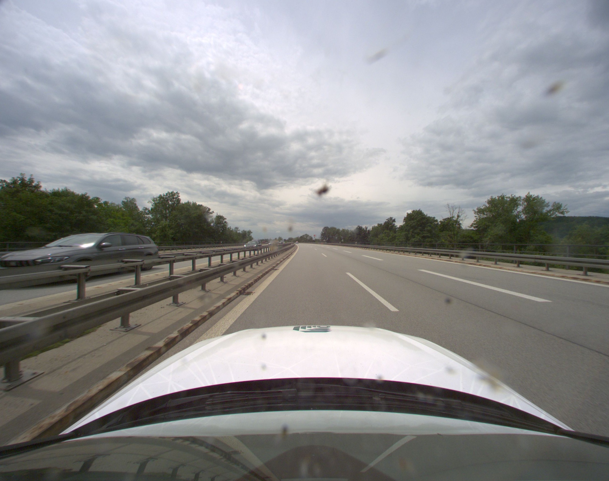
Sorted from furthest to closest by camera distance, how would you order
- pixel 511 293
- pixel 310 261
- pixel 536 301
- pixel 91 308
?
1. pixel 310 261
2. pixel 511 293
3. pixel 536 301
4. pixel 91 308

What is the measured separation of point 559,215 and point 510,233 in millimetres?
11759

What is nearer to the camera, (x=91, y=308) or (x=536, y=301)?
(x=91, y=308)

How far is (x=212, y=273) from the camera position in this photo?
600 centimetres

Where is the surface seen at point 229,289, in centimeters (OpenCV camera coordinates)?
(-225, 142, 650)

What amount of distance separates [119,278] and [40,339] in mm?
5807

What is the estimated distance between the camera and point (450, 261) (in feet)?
47.7

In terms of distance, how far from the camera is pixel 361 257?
2019 cm

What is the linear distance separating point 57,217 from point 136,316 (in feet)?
111

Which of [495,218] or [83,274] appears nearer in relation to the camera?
[83,274]

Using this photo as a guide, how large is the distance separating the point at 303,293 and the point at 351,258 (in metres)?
12.6

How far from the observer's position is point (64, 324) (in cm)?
237

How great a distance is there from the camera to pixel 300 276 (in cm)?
950

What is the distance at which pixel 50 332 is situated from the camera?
2.21 meters

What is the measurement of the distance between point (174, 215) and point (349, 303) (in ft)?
208

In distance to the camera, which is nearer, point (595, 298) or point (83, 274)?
point (83, 274)

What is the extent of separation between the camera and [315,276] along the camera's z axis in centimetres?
963

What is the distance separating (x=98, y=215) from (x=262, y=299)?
3619 cm

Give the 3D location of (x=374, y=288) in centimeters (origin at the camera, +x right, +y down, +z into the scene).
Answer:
(197, 147, 681)

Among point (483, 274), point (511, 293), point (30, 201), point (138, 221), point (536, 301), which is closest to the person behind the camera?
point (536, 301)

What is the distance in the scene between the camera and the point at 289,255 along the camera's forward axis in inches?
968

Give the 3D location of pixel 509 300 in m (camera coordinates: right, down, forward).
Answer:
(4.70, 1.42, 5.33)

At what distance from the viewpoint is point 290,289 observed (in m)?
6.99
